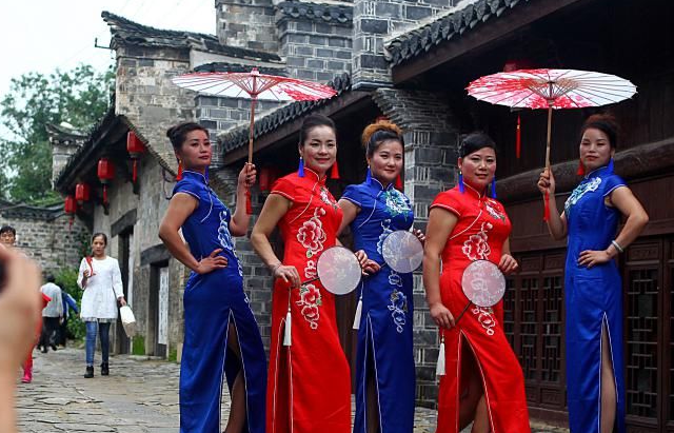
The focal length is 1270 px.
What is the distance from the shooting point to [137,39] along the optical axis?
21.5m

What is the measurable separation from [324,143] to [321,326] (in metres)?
0.91

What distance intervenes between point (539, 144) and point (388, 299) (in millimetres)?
3142

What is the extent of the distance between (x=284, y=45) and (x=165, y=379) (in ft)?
18.2

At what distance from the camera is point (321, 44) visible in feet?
59.4

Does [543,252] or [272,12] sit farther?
[272,12]

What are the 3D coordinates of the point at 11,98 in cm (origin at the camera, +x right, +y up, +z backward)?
(-1193, 431, -4575)

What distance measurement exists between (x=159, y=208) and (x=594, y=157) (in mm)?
13721

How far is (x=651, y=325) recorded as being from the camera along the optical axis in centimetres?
803

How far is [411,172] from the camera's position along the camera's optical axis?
10.9 metres

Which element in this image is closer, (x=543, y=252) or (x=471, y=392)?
(x=471, y=392)

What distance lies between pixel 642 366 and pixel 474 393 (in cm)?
215

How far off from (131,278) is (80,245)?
1129 centimetres

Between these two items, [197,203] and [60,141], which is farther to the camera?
[60,141]

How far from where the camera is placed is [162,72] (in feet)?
70.8

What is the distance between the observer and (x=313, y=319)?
6.11m

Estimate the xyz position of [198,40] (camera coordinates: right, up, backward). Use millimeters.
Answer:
(-2304, 2930, -20957)

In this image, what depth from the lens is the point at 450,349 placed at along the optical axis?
631 centimetres

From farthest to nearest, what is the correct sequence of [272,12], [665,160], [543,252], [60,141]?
1. [60,141]
2. [272,12]
3. [543,252]
4. [665,160]

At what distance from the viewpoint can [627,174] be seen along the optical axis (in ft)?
26.9

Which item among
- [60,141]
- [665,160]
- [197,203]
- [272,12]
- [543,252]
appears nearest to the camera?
[197,203]

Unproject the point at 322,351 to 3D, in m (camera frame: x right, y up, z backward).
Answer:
(-0.07, -0.64, -6.09)

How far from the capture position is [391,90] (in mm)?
10800
